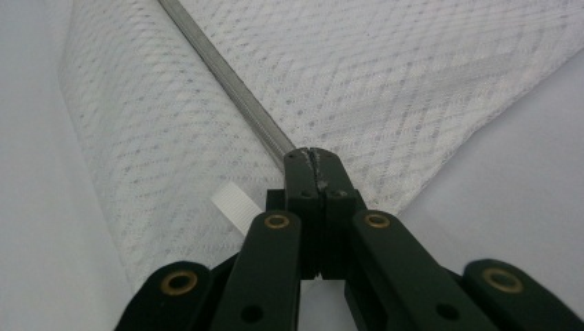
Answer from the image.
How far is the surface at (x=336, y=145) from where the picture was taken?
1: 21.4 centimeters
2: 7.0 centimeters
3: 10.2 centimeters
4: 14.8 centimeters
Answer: 3: 10.2 centimeters
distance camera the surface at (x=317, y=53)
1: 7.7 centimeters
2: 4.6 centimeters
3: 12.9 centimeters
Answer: 3: 12.9 centimeters
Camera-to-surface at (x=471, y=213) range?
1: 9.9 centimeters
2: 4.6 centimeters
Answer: 1: 9.9 centimeters
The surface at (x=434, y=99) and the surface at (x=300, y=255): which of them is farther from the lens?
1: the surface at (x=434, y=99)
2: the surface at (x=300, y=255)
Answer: 1: the surface at (x=434, y=99)
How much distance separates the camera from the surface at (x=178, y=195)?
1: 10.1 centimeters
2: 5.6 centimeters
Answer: 1: 10.1 centimeters
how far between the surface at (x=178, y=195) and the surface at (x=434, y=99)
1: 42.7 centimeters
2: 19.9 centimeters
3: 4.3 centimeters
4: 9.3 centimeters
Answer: 4: 9.3 centimeters
